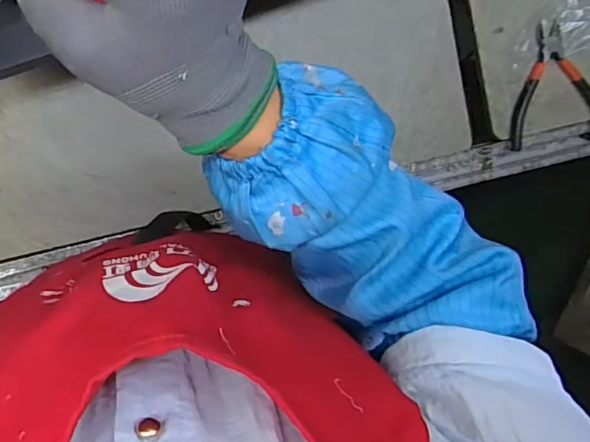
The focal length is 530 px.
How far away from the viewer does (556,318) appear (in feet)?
6.106

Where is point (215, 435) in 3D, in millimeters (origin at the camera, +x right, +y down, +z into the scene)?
(-36, 88, 230)

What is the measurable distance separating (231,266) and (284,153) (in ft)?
0.357

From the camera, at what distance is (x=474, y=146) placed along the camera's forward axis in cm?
71.3

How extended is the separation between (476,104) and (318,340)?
484mm

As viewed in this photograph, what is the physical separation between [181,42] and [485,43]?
56.9 cm

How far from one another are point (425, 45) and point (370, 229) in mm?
427

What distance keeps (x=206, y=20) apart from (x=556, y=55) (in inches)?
24.38

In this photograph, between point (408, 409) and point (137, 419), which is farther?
point (408, 409)

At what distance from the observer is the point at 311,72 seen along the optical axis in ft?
1.043

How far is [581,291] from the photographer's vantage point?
1.777 meters

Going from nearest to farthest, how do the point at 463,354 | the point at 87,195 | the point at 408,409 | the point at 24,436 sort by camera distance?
the point at 24,436, the point at 408,409, the point at 463,354, the point at 87,195

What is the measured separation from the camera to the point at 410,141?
2.232 ft

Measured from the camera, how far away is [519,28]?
702mm

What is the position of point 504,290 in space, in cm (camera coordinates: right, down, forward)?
(10.3, 3.3, 32.0)

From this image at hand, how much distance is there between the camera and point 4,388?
23.0 centimetres

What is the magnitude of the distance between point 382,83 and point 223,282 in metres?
0.415

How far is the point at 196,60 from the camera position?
218mm

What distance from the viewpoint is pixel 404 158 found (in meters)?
0.682

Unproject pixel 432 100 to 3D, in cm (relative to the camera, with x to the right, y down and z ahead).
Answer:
(15.2, -14.7, 67.6)

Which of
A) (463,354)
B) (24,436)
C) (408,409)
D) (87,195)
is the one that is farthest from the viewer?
(87,195)
